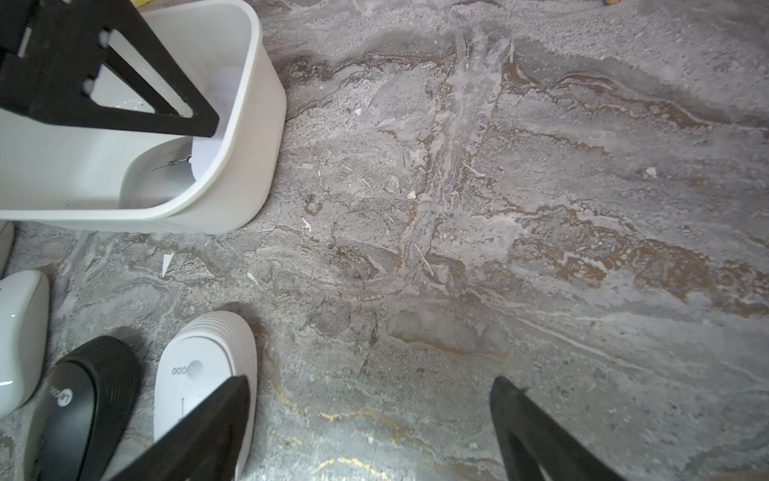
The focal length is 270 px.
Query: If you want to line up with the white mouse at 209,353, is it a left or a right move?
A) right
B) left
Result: B
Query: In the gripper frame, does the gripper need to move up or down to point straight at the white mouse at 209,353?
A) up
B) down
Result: B
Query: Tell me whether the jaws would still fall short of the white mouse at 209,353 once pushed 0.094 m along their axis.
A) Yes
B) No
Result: B
